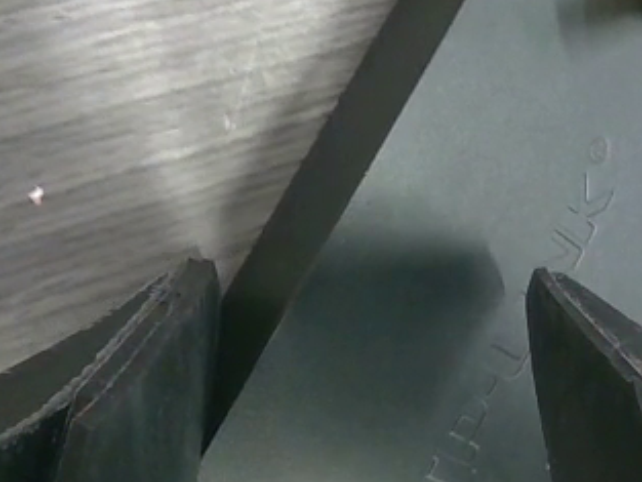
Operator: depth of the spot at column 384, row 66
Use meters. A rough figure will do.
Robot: 0.15 meters
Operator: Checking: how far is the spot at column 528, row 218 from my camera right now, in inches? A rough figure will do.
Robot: 6 inches
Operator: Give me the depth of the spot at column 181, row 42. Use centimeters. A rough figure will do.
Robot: 14 centimeters
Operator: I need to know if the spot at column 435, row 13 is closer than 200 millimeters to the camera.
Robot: Yes
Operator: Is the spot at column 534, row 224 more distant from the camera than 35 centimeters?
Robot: No
